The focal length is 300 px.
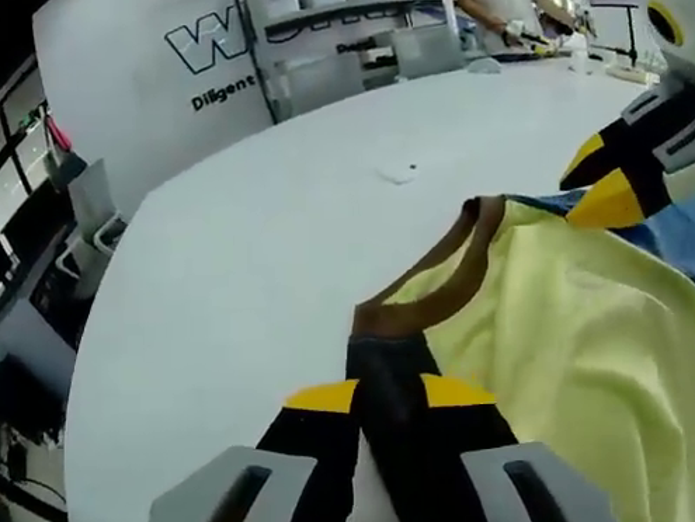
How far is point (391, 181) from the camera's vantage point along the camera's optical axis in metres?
0.32

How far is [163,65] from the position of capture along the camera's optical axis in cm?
159.8

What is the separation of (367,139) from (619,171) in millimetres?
392

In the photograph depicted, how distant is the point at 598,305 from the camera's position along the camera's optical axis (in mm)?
126

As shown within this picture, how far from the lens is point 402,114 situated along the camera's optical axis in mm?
525

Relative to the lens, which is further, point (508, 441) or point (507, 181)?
point (507, 181)

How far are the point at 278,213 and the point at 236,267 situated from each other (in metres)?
0.09

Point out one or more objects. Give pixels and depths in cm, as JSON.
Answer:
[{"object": "shelving rack", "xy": [333, 9], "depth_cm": 144.5}, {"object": "white partition wall", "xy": [186, 65], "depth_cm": 169.3}]

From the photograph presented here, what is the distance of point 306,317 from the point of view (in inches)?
7.99

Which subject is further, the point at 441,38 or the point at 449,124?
the point at 441,38

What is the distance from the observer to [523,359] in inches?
5.01

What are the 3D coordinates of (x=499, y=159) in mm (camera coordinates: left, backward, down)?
(-172, -295, -116)

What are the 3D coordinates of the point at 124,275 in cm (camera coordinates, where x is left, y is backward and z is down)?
(33.4, -35.2, 2.6)

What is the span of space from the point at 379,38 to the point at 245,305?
2.76 m

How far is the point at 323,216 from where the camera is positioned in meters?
0.30

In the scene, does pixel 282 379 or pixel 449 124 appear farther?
pixel 449 124

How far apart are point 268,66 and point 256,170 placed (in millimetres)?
1504

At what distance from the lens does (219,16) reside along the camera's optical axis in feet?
5.21
